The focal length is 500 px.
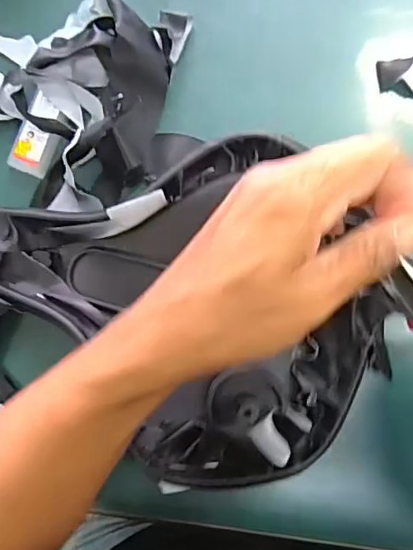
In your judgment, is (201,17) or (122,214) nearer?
(122,214)

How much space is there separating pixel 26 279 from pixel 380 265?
19.4 cm

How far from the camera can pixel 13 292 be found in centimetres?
28.6

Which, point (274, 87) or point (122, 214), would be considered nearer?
point (122, 214)

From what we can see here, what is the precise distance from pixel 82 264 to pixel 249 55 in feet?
0.58

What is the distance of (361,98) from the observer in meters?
0.34

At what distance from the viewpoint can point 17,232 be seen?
29.3cm

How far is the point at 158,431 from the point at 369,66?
261mm

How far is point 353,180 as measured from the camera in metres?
0.19

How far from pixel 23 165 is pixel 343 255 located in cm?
22.8

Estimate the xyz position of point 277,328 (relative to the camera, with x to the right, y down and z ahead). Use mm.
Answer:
(26, 20, 186)

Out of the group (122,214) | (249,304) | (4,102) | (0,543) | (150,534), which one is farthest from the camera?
(150,534)

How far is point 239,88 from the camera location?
344mm

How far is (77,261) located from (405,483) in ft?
0.92

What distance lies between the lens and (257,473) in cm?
25.6

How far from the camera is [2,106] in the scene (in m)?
0.33

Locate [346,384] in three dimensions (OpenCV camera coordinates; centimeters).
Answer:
(7.5, 6.0, 27.5)

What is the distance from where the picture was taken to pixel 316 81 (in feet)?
1.12

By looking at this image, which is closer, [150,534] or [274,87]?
[274,87]

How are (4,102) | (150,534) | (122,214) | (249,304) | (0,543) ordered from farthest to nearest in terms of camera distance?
(150,534), (4,102), (122,214), (0,543), (249,304)

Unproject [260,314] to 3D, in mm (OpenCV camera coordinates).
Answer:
(19, 15, 183)

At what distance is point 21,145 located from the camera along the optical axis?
33.2cm

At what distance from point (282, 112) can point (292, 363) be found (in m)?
0.16
